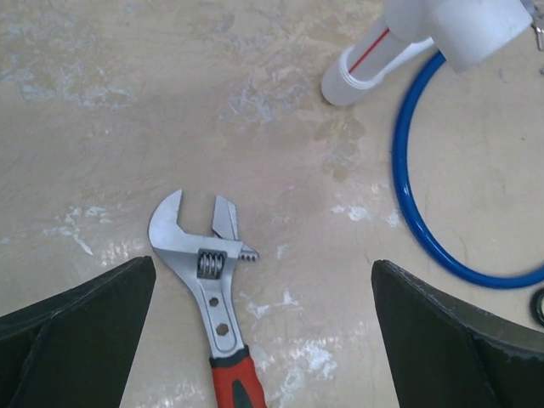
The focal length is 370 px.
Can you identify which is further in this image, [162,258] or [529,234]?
[529,234]

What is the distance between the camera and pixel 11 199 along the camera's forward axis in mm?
251

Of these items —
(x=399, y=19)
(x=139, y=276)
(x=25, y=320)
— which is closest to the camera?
(x=25, y=320)

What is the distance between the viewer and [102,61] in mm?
275

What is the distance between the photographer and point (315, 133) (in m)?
0.307

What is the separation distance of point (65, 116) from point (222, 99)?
0.376 ft

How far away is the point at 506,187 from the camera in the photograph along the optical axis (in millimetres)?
346

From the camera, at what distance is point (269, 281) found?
0.932 feet

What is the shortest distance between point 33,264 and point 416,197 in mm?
304

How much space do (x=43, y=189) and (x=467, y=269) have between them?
0.345 meters

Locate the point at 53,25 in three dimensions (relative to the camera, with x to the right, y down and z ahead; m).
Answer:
(-0.160, -0.131, 0.270)

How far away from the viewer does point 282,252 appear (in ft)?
0.949

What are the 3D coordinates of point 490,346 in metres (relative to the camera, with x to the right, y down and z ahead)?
(0.041, 0.026, 0.066)

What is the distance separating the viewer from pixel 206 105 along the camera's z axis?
28.9 centimetres

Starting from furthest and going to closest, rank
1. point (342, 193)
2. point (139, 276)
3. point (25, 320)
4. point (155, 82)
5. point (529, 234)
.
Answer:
point (529, 234), point (342, 193), point (155, 82), point (139, 276), point (25, 320)

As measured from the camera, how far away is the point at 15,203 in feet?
0.826

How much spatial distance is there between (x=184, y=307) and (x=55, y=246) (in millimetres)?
99

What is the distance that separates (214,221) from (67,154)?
0.115m

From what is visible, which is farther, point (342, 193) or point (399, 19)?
point (342, 193)

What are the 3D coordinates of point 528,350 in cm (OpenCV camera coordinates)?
(4.4, 2.5, 6.1)

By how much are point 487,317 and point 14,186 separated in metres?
0.286

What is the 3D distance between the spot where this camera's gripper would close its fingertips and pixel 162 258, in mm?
134

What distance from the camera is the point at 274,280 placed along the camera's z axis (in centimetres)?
28.5

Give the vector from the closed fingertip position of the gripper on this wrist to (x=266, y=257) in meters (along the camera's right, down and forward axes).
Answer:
(0.000, 0.016, 0.138)

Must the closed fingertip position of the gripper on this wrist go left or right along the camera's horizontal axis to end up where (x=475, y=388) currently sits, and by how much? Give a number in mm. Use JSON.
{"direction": "right", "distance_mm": 44}

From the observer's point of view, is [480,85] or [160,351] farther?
[480,85]

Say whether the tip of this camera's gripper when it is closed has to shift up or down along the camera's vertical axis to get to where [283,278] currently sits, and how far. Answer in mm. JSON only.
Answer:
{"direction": "down", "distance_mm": 33}
